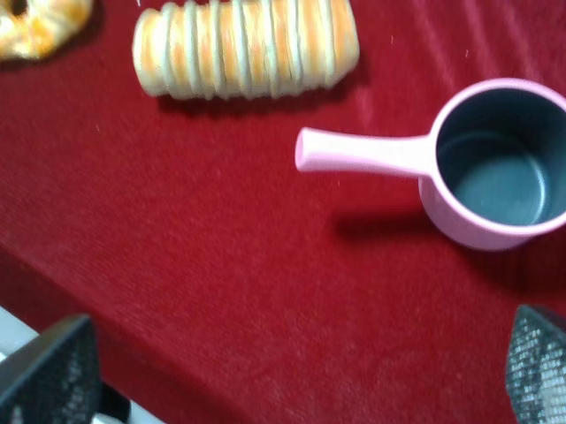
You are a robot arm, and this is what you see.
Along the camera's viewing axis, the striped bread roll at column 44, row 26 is 36.9cm out.
